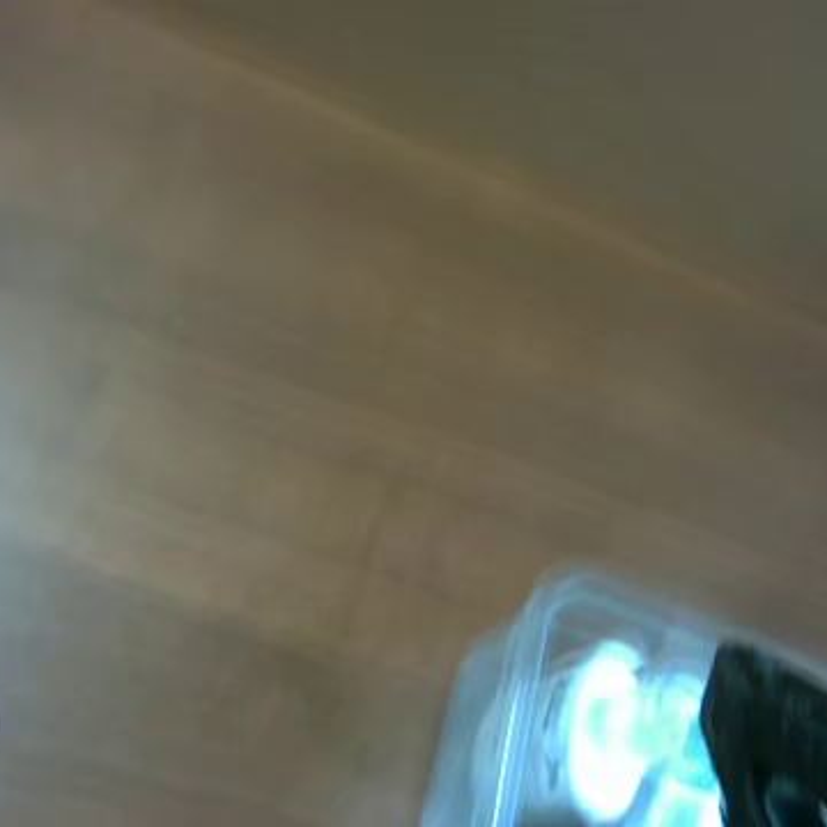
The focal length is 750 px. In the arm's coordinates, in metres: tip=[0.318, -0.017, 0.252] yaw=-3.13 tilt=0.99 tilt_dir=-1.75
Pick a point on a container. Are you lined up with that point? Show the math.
Container: pixel (570, 750)
Spot straight below the gripper: (174, 779)
Error right in the image ≈ 0.152 m
Error up in the image ≈ 0.010 m
Image right, in the arm's axes = (cos(yaw), sin(yaw)) = (cos(-3.13), sin(-3.13)) = (-1.000, -0.012)
Image up, in the arm's axes = (-sin(yaw), cos(yaw)) = (0.012, -1.000)
Move = error right × image right + error up × image up = 0.152 × (-1.000, -0.012) + 0.010 × (0.012, -1.000) = (-0.152, -0.012) m
New position = tip + move = (0.318, -0.017) + (-0.152, -0.012) = (0.166, -0.029) m
Length of the move = √((-0.152)² + (-0.012)²) = 0.152 m
Lined up (within 0.02 m)? 0.152 ≥ 0.02, so no
